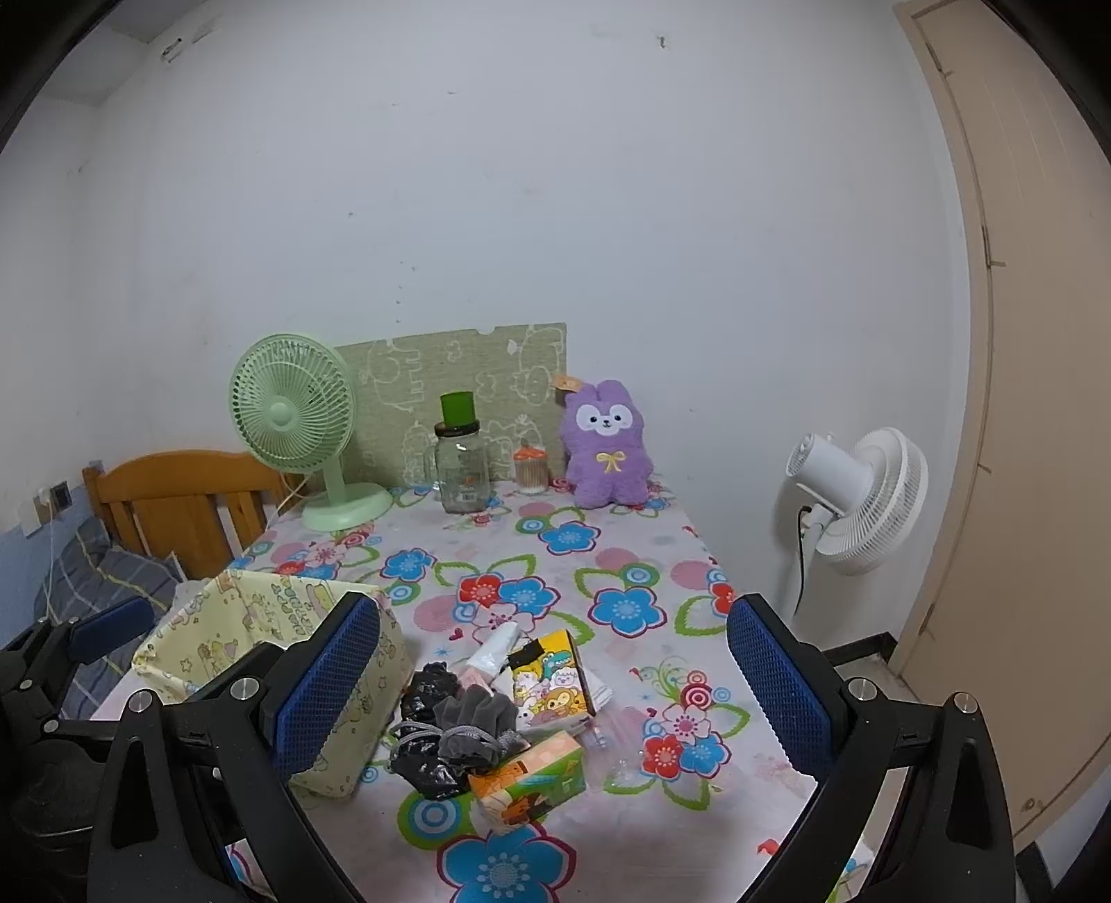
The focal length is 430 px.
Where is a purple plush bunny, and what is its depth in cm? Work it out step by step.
Pixel: (603, 428)
Edges: (567, 450), (642, 439)
Size in pixels = √((642 - 567)² + (450 - 439)²) = 76 px
True size ≈ 12.3 cm
Depth = focal length × true size / size in pixels = 430 × 12.3 / 76 = 69.6 cm
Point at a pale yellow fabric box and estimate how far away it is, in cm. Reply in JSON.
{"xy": [244, 609], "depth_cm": 34.4}
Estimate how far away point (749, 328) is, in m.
0.721
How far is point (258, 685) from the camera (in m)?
0.065
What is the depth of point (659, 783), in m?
0.236
